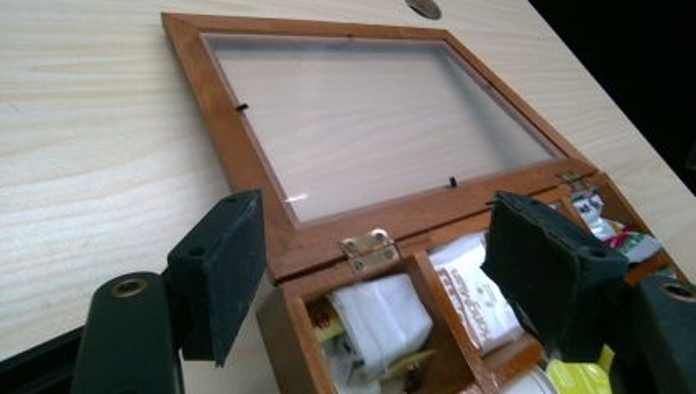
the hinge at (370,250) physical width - 14 millimetres
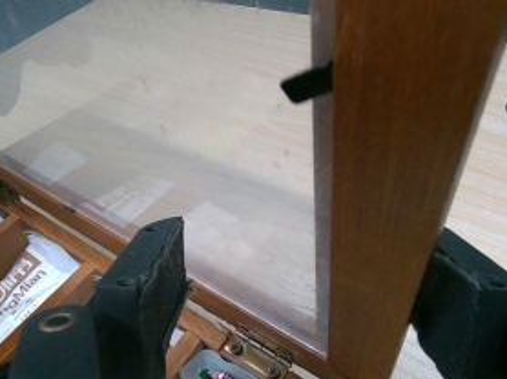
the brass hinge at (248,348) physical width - 11 millimetres
